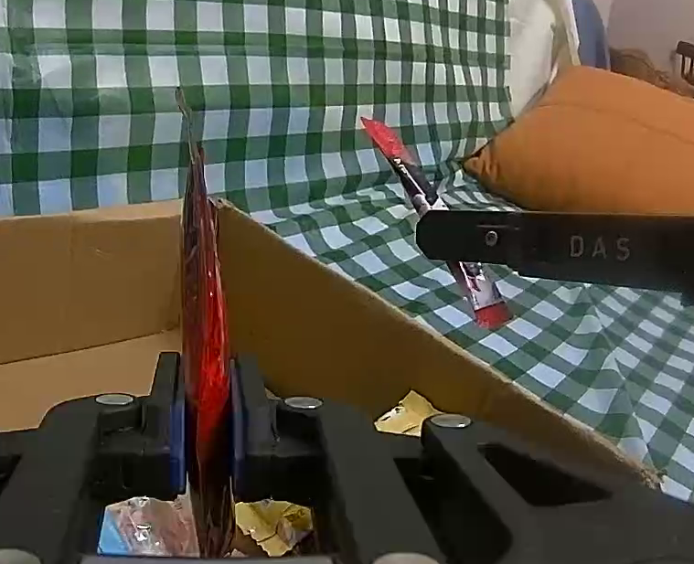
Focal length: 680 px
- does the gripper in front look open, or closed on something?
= closed on something
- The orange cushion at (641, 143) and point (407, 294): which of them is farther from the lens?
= orange cushion at (641, 143)
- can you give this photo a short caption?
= robot gripper over a cardboard box
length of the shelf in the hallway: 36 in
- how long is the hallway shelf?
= the hallway shelf is 36 in long.
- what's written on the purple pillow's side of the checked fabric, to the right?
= the pillow on the right is orange, not purple, and there's no writing visible on the fabric beside it.
